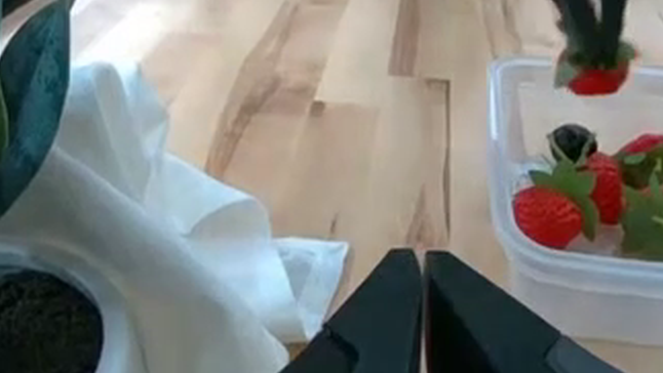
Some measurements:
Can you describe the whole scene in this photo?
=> A wooden surface holds a crumpled white cloth on the left and a clear plastic container of strawberries on the right. Dark gripper fingers reach in from the bottom edge, and another strawberry is held up above the container by something dark. Part of a plant's dark green leaves and a pot of dark soil show at the left edge.
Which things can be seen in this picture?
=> There are strawberries, a clear plastic container, a white cloth, dark green leaves, a pot of dark soil, a wooden surface and dark gripper fingers.
Estimate the camera's range to pixel (x=522, y=132). Report lengths in m. Reply in plain English.
=> The depth of pixel (x=522, y=132) is 0.407 m.
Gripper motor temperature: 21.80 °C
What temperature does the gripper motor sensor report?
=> 21.80 °C
Looking at this photo, what's the depth of the crumpled white cloth at (x=171, y=249) in m? Reply in plain English.
=> Seen from the camera, the crumpled white cloth at (x=171, y=249) lies at a depth of 0.190 m.
Along the camera's depth axis, how much farther is pixel (x=292, y=132) than pixel (x=132, y=160) in m? Reply in plain English.
=> Along the depth axis, pixel (x=292, y=132) lies beyond pixel (x=132, y=160) by 0.192 m.
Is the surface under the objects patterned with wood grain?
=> Yes, the surface has a visible wood grain.
